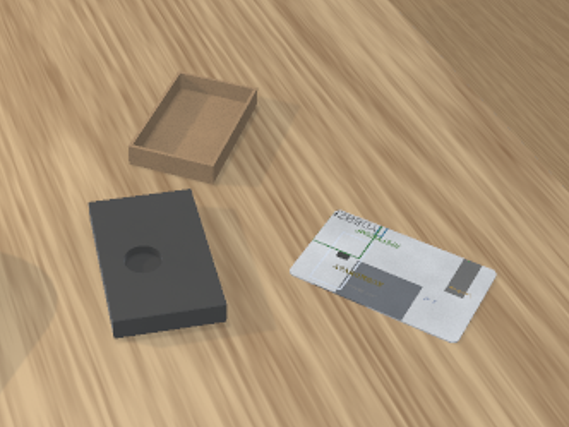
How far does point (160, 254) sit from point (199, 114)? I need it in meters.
0.124
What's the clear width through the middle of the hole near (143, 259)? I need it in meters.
0.018
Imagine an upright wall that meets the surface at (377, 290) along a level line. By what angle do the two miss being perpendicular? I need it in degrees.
0
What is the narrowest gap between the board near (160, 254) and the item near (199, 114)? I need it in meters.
0.020
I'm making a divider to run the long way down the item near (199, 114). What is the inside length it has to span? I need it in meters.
0.070
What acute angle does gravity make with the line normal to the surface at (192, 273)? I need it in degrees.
0
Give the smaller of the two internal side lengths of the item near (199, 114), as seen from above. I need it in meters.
0.044
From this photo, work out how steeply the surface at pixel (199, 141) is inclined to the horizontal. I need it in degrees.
0
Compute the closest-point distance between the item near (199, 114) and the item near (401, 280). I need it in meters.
0.064
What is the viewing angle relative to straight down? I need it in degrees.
48
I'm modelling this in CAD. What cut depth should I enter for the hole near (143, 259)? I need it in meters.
0.005
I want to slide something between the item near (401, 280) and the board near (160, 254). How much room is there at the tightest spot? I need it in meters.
0.037
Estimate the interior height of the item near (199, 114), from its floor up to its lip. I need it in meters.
0.010
